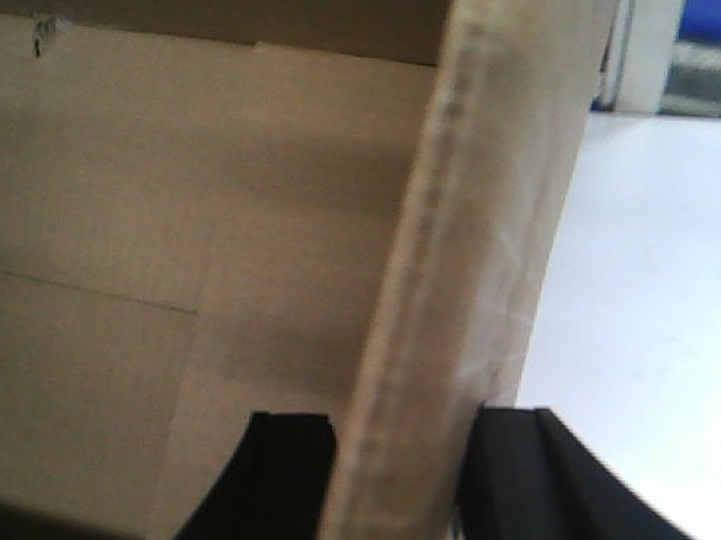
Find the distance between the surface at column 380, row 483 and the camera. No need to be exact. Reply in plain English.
That's 67mm.
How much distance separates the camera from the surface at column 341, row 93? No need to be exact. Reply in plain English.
It's roughly 337mm from the lens.
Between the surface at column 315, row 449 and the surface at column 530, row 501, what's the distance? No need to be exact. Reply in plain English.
About 31mm, straight-line.
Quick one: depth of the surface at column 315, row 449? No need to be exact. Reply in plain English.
Estimated at 101mm.
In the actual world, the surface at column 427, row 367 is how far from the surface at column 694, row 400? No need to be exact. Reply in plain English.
Estimated: 544mm.
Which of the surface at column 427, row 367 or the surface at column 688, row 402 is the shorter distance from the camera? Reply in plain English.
The surface at column 427, row 367 is in front.
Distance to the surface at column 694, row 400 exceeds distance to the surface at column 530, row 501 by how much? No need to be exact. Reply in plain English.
459mm more distance.
